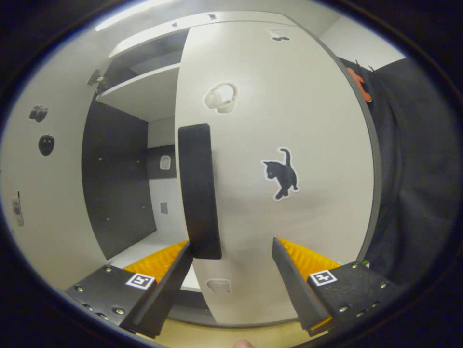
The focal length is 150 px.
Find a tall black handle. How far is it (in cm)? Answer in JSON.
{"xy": [198, 201], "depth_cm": 12.7}
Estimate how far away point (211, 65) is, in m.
0.153
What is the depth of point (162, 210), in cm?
50.4
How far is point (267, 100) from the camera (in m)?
0.152
